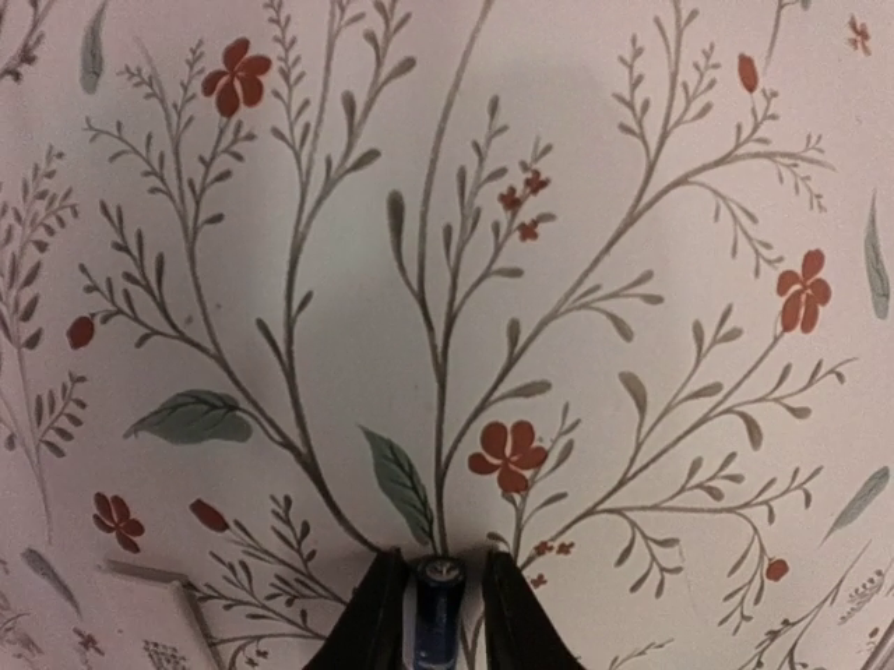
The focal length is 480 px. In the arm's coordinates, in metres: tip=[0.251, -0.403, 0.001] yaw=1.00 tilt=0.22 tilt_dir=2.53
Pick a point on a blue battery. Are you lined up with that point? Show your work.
Blue battery: at (439, 575)
Spot straight below the gripper: (444, 574)
Error right in the picture ≈ -0.001 m
Error up in the picture ≈ 0.002 m
Picture right, in the arm's axes = (cos(yaw), sin(yaw)) = (cos(1.00), sin(1.00)) = (0.540, 0.841)
Picture up, in the arm's axes = (-sin(yaw), cos(yaw)) = (-0.841, 0.540)
Move = error right · picture right + error up · picture up = -0.001 · (0.540, 0.841) + 0.002 · (-0.841, 0.540) = (-0.002, 0.000) m
Target = tip + move = (0.251, -0.403) + (-0.002, 0.000) = (0.249, -0.403) m
Distance to move = √((-0.002)² + 0.000²) = 0.002 m
Lined up (within 0.02 m)? 0.002 < 0.02, so yes
